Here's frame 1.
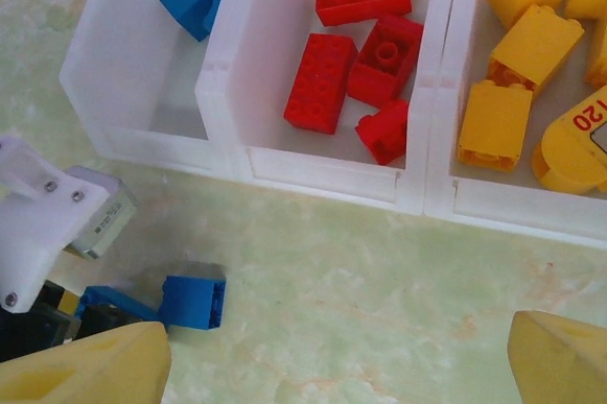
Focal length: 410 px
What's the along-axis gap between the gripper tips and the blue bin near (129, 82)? 239 mm.
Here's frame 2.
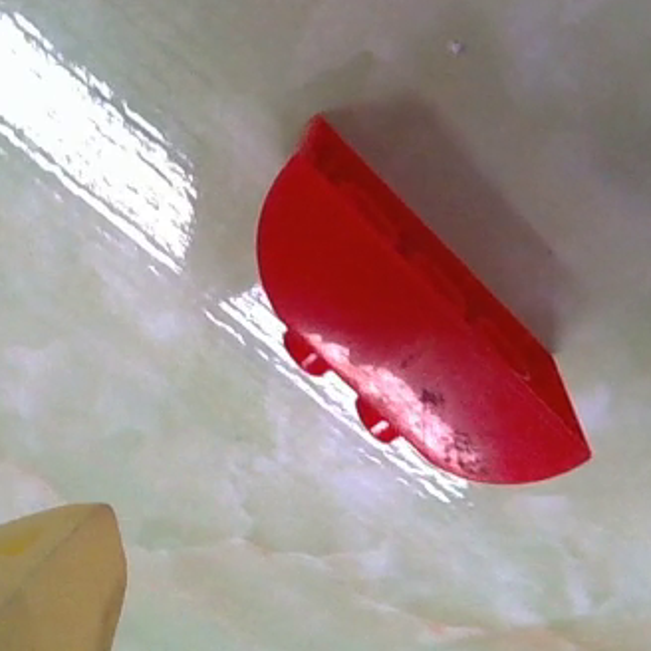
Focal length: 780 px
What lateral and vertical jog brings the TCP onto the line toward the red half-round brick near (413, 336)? Right 3 mm, up 12 mm.
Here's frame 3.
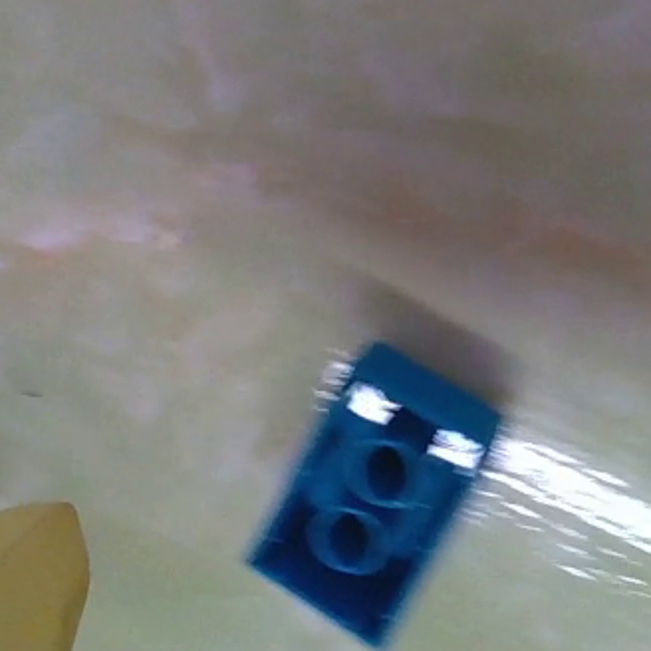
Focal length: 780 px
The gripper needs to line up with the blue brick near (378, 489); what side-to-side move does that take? Left 2 mm.
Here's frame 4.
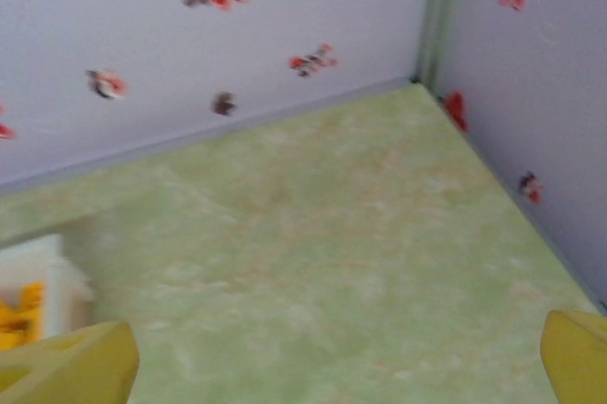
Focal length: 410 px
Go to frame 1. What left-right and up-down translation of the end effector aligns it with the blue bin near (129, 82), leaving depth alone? Left 154 mm, up 9 mm.
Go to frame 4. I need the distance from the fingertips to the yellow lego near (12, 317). 432 mm.
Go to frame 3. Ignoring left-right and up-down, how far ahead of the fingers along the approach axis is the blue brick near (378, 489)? 42 mm.
